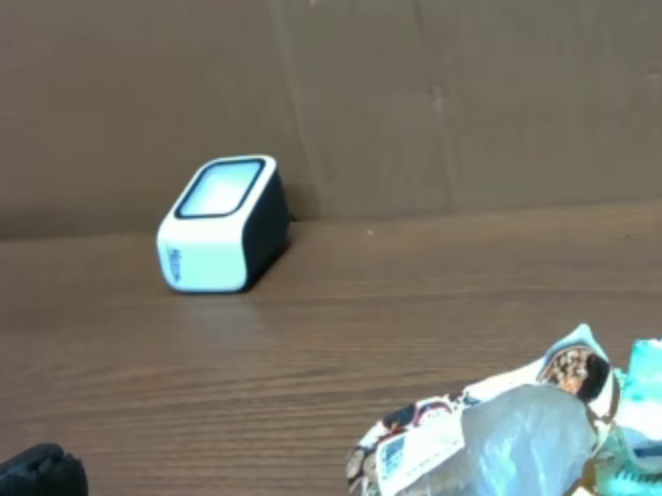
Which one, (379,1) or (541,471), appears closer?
(541,471)

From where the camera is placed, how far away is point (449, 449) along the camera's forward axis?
0.278 m

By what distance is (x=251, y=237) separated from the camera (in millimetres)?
583

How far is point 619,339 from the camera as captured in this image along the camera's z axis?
1.294 ft

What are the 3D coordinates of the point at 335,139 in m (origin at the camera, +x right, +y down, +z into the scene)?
(0.006, -0.110, 0.660)

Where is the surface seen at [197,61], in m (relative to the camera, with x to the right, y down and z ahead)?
(-0.133, -0.191, 0.683)

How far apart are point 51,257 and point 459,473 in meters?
0.654

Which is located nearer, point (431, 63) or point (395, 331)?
point (395, 331)

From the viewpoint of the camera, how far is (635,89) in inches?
20.63

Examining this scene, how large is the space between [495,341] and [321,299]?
0.165m

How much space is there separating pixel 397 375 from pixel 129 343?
245 millimetres

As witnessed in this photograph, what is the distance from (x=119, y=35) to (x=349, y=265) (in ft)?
1.164

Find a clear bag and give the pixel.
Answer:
(473, 485)

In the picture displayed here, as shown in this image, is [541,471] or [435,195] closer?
[541,471]

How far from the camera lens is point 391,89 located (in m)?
0.611

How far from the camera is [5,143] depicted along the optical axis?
0.848 metres

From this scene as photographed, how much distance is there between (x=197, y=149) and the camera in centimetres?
73.5

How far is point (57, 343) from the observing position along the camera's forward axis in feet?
1.933
